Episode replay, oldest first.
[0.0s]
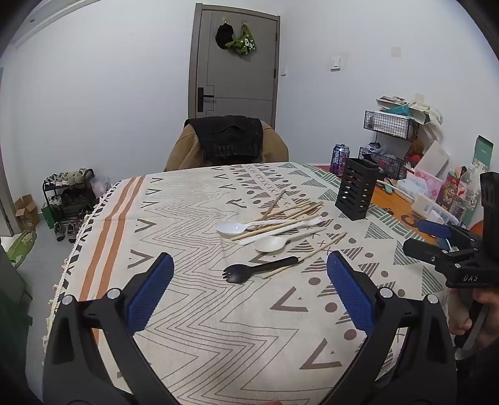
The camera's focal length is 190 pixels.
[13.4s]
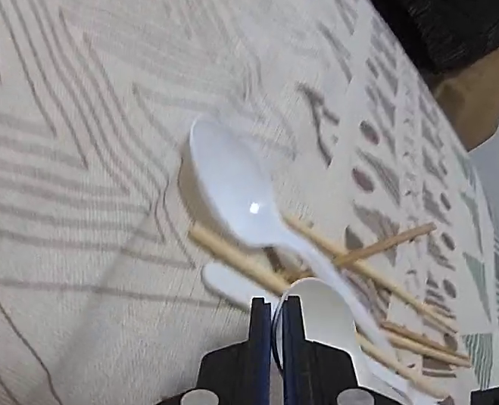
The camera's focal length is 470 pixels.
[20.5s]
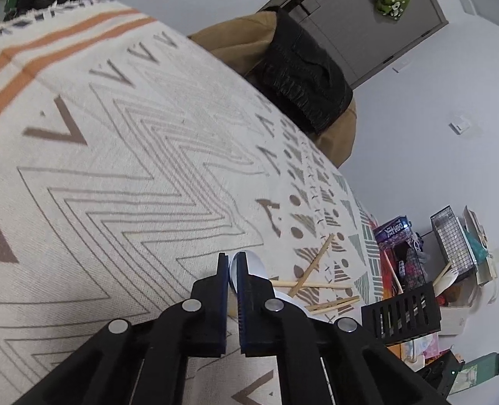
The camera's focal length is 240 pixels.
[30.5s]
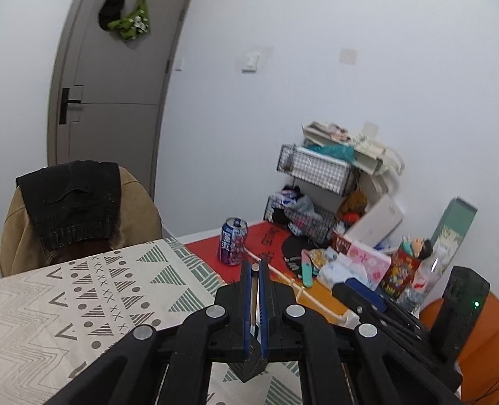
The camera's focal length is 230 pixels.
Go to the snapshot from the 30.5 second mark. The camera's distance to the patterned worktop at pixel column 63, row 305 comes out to 305 mm.
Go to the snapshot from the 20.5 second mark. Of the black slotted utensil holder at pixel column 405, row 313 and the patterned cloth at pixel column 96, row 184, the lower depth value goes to the patterned cloth.
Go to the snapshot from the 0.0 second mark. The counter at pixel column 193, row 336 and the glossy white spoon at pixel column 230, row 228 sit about 198 mm from each other.
